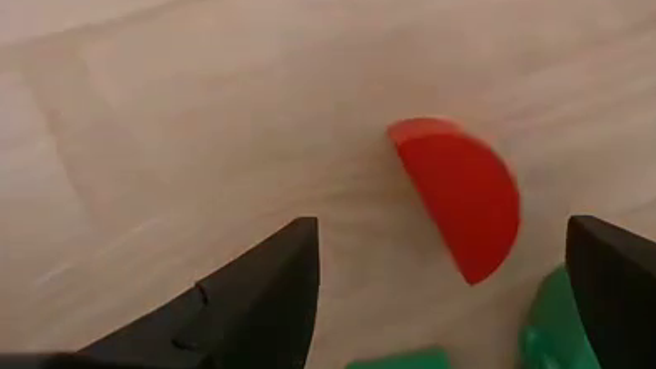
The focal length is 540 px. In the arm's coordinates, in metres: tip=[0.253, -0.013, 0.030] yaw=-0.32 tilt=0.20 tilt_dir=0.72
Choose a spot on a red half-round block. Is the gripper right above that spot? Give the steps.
Red half-round block: at (458, 194)
Going straight down, the gripper lands at: (411, 195)
Gap right in the picture ≈ 0.006 m
Gap up in the picture ≈ 0.008 m
Picture right, in the arm's axes = (cos(yaw), sin(yaw)) = (cos(-0.32), sin(-0.32)) = (0.949, -0.315)
Picture up, in the arm's axes = (-sin(yaw), cos(yaw)) = (0.315, 0.949)
Move = gap right × picture right + gap up × picture up = 0.006 × (0.949, -0.315) + 0.008 × (0.315, 0.949) = (0.008, 0.006) m
New position = tip + move = (0.253, -0.013) + (0.008, 0.006) = (0.261, -0.007) m
Length of the move = √(0.008² + 0.006²) = 0.010 m
Lined up (within 0.02 m)? 0.010 < 0.02, so yes
